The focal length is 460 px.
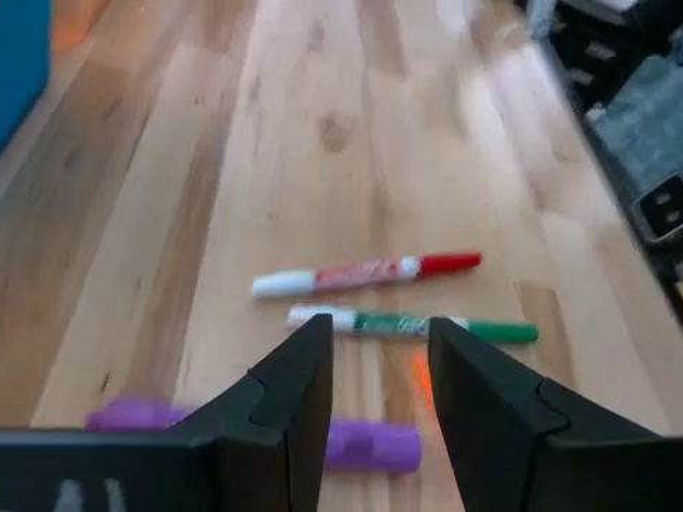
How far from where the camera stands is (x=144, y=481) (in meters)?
0.04

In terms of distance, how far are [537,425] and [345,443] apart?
0.12m

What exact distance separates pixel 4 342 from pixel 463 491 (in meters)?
0.17

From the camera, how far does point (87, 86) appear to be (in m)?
0.26

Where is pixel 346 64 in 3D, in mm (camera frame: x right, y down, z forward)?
(4, -153, 368)

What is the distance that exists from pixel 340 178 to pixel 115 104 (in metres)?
0.13

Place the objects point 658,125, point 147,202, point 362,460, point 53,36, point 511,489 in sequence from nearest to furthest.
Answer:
point 511,489 → point 362,460 → point 147,202 → point 53,36 → point 658,125

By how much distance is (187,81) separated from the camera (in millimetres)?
291

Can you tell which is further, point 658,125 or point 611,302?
point 658,125

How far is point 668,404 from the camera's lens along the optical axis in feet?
0.86

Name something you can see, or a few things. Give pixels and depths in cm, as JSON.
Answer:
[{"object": "purple marker", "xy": [359, 441], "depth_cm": 17.3}]

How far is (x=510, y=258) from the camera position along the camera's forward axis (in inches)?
11.56

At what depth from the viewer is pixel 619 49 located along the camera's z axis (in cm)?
67.8

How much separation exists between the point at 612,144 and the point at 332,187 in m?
2.76

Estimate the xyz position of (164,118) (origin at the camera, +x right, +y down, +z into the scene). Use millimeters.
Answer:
(-101, -78, 264)

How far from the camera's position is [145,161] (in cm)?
24.1

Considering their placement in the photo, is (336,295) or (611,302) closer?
(336,295)

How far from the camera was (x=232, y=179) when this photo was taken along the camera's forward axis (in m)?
0.25
